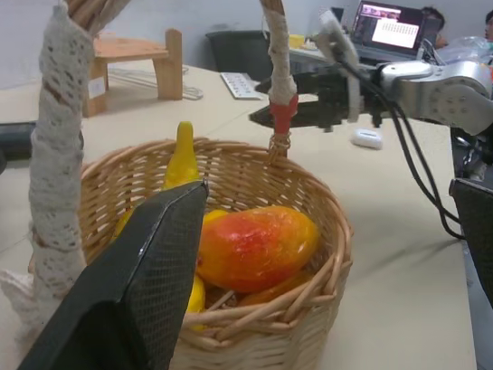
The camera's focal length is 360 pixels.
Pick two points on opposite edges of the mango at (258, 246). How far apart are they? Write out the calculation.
Real span ≈ 5.2 cm
Opposite edges: (258, 208), (258, 291)
Span in pixels = 291 - 208 = 83 px
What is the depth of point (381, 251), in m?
0.37
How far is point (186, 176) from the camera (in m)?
0.28
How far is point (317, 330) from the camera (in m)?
0.19
